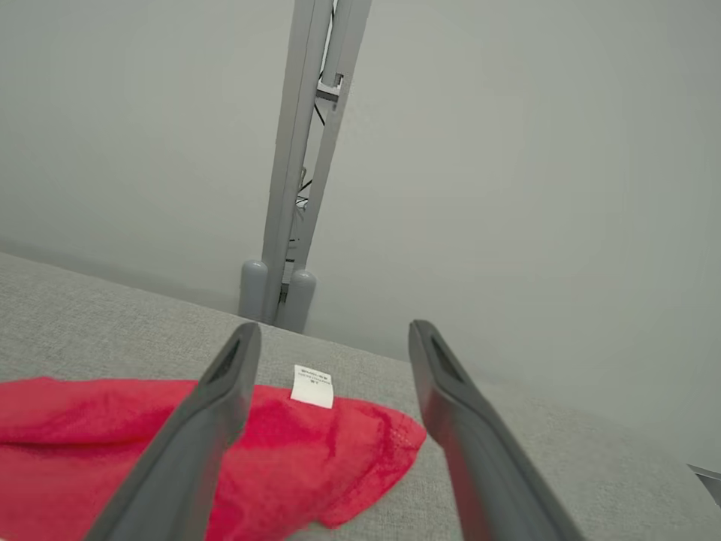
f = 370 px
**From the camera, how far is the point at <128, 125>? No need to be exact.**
47 cm

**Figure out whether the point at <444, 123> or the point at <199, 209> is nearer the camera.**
The point at <444, 123>

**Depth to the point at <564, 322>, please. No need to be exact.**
57 cm

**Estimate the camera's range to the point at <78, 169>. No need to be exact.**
51 cm

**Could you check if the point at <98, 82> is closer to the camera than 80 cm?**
Yes

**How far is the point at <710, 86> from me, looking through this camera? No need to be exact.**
39 cm

